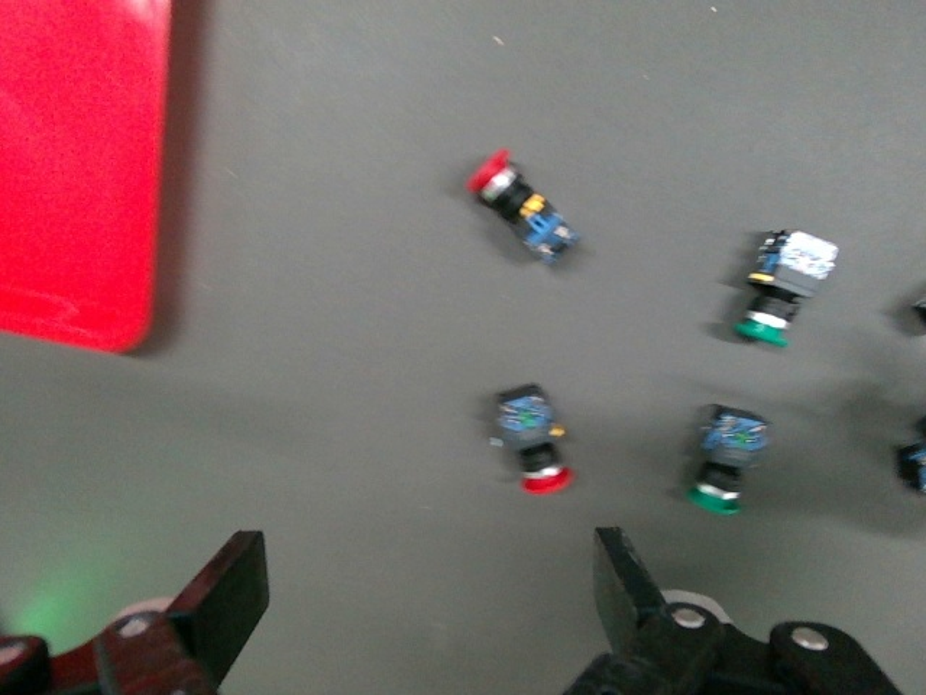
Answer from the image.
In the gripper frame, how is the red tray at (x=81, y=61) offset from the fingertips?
left: 0.255 m, up: 0.243 m and forward: 0.240 m
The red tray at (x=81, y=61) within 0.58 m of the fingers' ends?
yes
